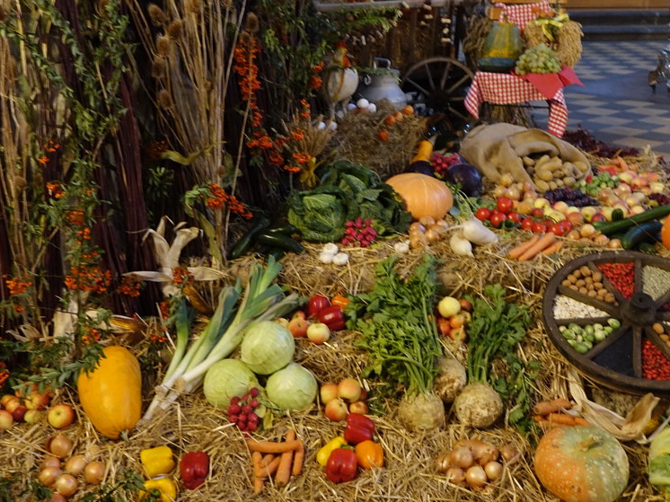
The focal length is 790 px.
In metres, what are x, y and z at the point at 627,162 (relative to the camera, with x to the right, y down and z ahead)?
(2.00, -0.60, 5.26)

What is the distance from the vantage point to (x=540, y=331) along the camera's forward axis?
3295 mm

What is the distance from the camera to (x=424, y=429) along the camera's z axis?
300 centimetres

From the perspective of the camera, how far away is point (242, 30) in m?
3.46

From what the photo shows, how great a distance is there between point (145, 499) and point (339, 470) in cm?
66

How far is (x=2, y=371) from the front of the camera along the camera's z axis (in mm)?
3158

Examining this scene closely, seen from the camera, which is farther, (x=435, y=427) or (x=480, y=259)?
(x=480, y=259)

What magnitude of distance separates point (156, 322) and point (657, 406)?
6.71 feet

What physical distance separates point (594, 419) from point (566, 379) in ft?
0.71

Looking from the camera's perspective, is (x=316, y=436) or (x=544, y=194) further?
(x=544, y=194)

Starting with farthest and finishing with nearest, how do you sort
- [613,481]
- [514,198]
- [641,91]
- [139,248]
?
[641,91]
[514,198]
[139,248]
[613,481]

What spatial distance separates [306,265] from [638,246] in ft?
5.17

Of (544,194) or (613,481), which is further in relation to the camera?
(544,194)

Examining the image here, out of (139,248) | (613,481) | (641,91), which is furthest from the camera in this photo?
(641,91)

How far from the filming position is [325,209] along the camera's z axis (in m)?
3.79

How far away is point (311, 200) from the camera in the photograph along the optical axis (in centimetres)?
381

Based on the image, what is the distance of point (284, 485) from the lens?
282 centimetres

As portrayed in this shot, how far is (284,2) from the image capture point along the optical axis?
371 cm

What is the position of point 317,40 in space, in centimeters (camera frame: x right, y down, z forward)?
(-10, -119, 441)

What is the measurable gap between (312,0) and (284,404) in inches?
89.3

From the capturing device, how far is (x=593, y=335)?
313 cm

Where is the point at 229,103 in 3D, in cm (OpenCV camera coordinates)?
(-48, -67, 358)

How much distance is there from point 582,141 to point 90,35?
391 cm
